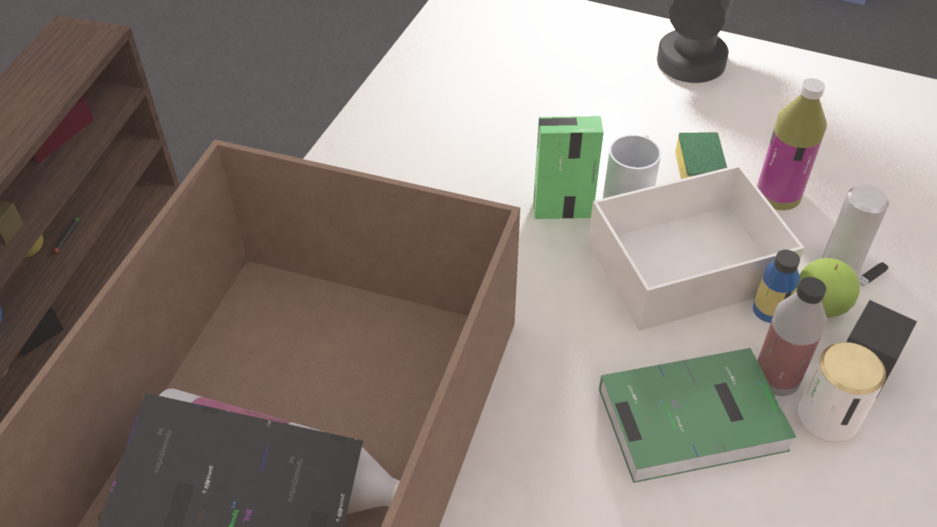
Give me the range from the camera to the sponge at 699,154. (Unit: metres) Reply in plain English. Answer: The estimated depth of the sponge at 699,154 from the camera is 1.47m.
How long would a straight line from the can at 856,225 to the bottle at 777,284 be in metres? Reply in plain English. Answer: The straight-line distance between the can at 856,225 and the bottle at 777,284 is 0.14m.
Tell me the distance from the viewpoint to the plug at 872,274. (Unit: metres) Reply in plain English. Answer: From where the picture was taken, the plug at 872,274 is about 1.35m away.
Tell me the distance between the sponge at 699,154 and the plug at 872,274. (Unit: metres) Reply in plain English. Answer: Straight-line distance, the sponge at 699,154 to the plug at 872,274: 0.30m.
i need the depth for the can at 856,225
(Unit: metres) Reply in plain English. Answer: The distance between the lens and the can at 856,225 is 1.28m.
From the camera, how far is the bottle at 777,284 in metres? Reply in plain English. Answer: The image puts the bottle at 777,284 at a depth of 1.25m.
